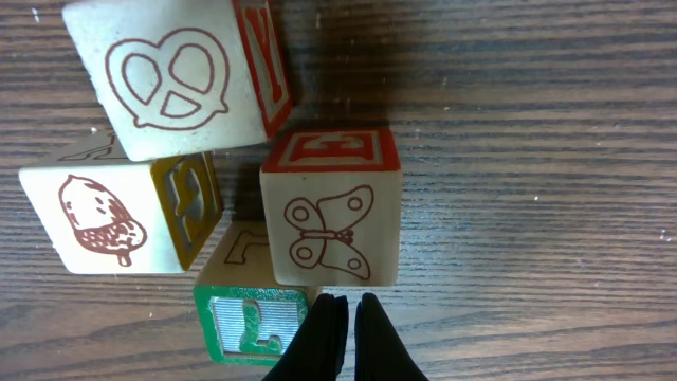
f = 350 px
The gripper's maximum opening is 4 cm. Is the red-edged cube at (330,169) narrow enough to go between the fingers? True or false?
true
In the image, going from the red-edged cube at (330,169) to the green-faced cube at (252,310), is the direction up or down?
down
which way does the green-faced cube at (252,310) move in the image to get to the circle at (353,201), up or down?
up
